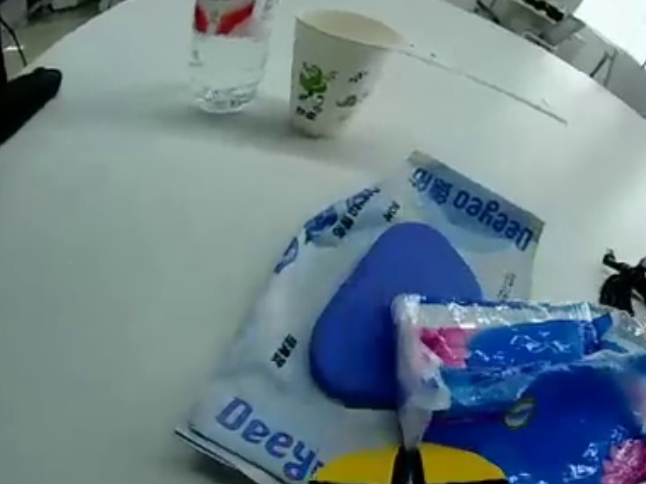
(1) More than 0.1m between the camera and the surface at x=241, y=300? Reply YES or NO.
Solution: YES
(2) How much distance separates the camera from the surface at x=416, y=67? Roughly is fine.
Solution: 0.39m
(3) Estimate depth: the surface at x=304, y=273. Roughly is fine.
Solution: 0.18m
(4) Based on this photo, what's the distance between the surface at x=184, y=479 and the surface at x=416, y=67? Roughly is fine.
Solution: 0.44m
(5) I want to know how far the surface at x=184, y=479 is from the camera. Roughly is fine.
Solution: 0.11m
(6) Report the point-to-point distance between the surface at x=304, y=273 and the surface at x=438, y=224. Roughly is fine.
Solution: 0.09m
